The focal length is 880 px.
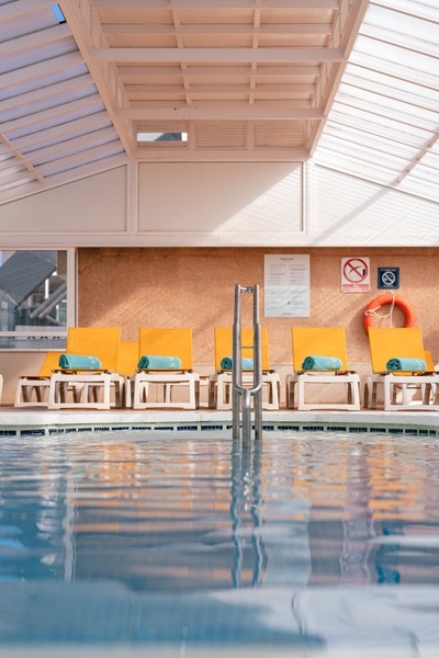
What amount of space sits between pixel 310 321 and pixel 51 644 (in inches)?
416

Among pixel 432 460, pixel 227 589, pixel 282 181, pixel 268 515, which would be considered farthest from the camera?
pixel 282 181

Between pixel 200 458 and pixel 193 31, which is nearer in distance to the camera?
pixel 200 458

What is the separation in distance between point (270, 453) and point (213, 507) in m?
2.25

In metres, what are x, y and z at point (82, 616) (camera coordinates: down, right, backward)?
(0.58, -0.27, -1.77)

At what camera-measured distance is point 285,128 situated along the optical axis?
11742 millimetres

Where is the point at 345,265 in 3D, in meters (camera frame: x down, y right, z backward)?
(-0.86, 1.71, -12.05)

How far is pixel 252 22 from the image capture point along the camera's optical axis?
27.4ft

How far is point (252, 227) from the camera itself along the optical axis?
454 inches

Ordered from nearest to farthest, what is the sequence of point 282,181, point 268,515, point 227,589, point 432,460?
point 227,589 → point 268,515 → point 432,460 → point 282,181

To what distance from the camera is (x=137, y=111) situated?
981cm

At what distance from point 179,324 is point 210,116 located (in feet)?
10.5

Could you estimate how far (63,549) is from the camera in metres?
2.44

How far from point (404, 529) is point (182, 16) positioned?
6476mm

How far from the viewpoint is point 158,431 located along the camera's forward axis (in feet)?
24.7

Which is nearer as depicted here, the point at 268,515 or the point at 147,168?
the point at 268,515

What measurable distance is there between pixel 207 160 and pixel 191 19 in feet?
11.4

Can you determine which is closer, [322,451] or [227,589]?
[227,589]

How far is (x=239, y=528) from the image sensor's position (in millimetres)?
2812

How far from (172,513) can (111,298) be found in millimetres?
9097

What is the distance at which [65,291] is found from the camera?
11789 mm

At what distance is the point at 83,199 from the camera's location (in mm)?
11609

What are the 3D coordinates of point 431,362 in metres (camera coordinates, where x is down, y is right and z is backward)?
(0.41, 2.60, -10.81)
